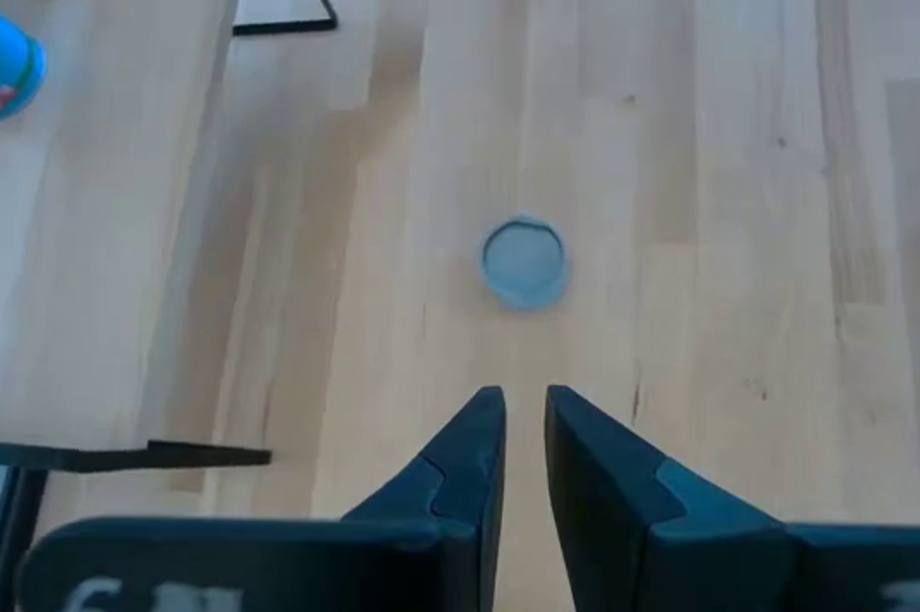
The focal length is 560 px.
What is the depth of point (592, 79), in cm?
47.4
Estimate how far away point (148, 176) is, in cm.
34.2
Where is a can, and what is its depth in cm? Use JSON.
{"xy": [523, 263], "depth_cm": 42.3}
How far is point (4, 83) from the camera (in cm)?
35.5
